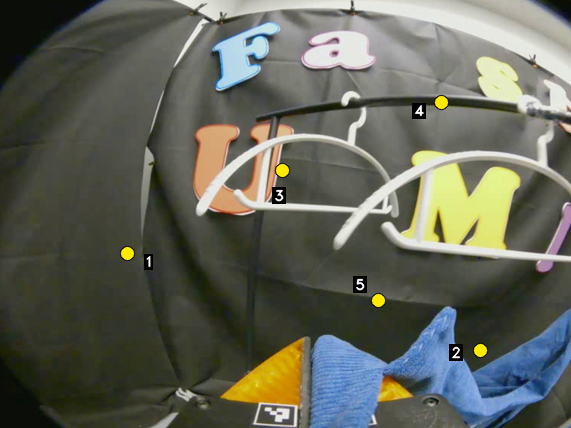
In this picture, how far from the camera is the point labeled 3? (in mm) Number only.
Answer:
631
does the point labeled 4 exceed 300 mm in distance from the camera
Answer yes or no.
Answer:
No.
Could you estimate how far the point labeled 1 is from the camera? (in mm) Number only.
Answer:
627
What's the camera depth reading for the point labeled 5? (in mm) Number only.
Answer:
566
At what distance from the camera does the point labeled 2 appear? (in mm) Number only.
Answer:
472
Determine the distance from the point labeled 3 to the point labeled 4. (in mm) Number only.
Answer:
467
